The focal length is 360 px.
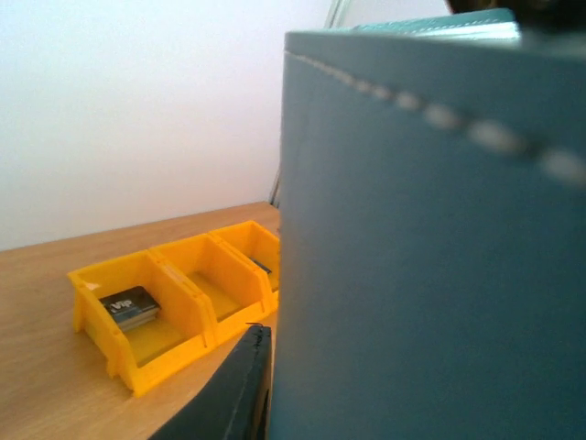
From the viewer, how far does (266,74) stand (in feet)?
2.589

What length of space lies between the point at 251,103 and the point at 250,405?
2.602 ft

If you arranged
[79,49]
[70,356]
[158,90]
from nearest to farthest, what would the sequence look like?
[70,356] → [79,49] → [158,90]

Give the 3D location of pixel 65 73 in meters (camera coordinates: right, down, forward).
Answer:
(-0.318, -0.203, 0.503)

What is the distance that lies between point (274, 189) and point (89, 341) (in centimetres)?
65.4

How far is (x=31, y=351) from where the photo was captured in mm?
432

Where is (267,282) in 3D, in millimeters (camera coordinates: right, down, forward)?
(-36, 107, 587)

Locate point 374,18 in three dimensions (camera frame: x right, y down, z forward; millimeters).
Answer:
(188, -444, 797)

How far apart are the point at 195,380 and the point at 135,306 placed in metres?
0.136

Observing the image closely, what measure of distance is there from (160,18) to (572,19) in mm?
591

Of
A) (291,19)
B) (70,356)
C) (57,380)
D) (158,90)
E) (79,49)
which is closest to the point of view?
(57,380)

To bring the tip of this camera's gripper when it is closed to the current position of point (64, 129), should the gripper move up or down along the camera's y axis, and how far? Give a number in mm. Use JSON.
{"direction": "up", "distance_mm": 167}

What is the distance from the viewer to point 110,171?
24.87 inches

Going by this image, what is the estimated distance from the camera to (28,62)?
18.30 inches

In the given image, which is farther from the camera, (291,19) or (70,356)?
(291,19)

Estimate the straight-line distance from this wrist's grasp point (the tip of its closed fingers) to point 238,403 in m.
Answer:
0.040

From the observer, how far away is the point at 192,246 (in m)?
0.613

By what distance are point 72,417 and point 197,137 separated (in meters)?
0.520

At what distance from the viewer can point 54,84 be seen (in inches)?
19.65

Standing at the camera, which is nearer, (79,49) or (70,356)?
(70,356)

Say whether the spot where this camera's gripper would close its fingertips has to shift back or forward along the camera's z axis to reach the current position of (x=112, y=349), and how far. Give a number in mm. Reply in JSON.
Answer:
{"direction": "forward", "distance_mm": 321}

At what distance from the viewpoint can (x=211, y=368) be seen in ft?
1.613

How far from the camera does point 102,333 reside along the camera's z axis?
0.427 meters

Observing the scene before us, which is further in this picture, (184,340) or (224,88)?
(224,88)

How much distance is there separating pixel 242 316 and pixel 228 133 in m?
0.427

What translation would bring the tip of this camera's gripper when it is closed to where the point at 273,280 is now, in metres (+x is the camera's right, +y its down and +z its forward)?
(-0.033, 0.089, 0.609)

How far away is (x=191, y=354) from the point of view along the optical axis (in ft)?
1.518
